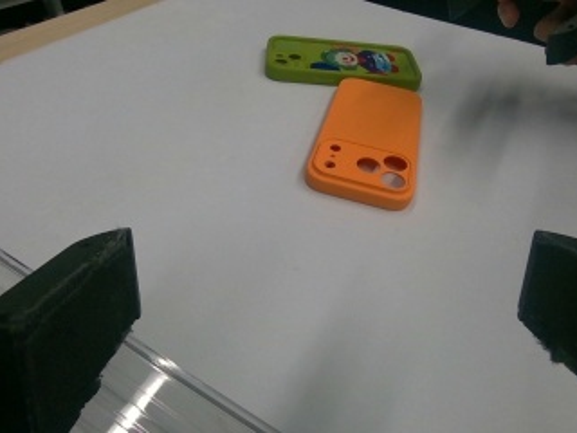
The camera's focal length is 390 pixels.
Q1. Calculate the distance from the point at <229, 221> to the point at <339, 103>. Give it in mm.
A1. 147 mm

Q2. Calculate the distance from the point at <392, 392> to the point at <395, 231>. Give it in mm.
A2. 99 mm

Q3. Calculate the distance from the point at <107, 168> to the point at <345, 410>. Give it in mm.
A3. 203 mm

Q4. Estimate the extra distance from the camera to the point at <229, 221> compared with the point at <345, 410>. Give it in mm.
A4. 68 mm

Q5. Tell me which of the point at <107, 168> and the point at <392, 392> sits nearer to the lens.
A5. the point at <392, 392>

Q6. What's the camera's distance to the point at <303, 322>? Give it in mm.
A6. 193 mm

Q7. In this image, is the point at <395, 231> over 100 mm away from the camera?
A7. yes

